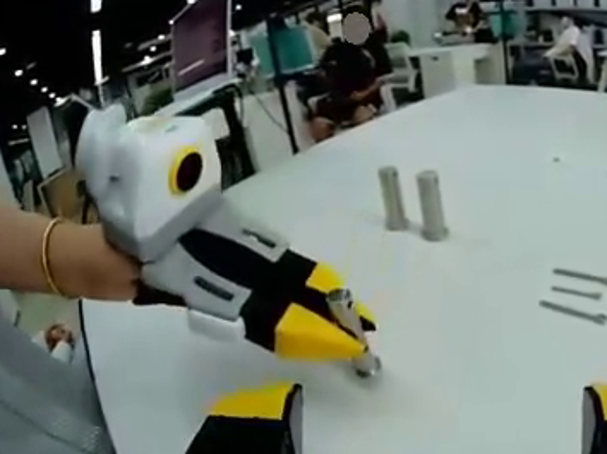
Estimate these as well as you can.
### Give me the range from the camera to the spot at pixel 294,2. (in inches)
66.4 inches

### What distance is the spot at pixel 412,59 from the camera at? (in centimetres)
350.5 centimetres

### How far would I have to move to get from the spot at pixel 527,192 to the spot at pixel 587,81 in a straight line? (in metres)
4.191 metres

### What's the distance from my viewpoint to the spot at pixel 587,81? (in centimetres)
294.7 centimetres

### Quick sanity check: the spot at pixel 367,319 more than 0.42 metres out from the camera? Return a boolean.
False

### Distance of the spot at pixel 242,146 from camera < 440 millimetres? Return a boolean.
False

